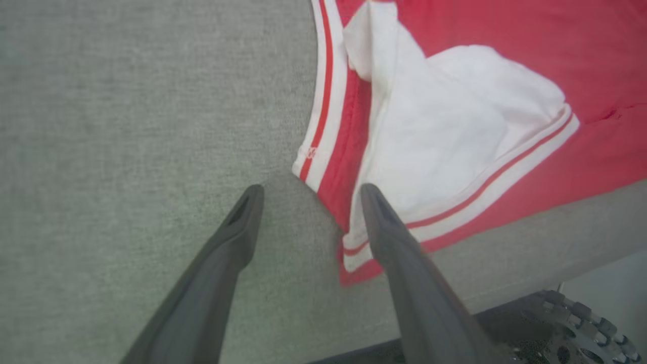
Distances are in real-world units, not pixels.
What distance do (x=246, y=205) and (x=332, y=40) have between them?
0.10 meters

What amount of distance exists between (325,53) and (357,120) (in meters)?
0.04

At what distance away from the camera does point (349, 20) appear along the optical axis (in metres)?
0.14

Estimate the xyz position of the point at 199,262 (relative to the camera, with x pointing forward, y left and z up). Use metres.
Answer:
(0.068, 0.035, -0.025)

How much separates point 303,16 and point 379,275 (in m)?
0.15

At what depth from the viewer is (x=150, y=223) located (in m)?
0.11

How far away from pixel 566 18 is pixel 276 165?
24.5 centimetres

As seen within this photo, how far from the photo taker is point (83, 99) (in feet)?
0.35

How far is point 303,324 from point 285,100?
0.373ft

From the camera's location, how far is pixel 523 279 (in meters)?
0.16

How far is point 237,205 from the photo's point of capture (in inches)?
3.55

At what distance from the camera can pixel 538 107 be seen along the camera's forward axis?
138 millimetres

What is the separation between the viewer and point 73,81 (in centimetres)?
10.9

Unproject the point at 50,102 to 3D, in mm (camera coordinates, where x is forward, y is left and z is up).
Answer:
(106, 126, 32)

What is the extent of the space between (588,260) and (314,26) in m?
0.25

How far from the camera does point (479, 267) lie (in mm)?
145

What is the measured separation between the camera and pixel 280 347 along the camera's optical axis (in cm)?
11.9

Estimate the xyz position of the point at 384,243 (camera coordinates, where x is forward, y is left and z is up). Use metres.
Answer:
(0.079, -0.020, -0.023)
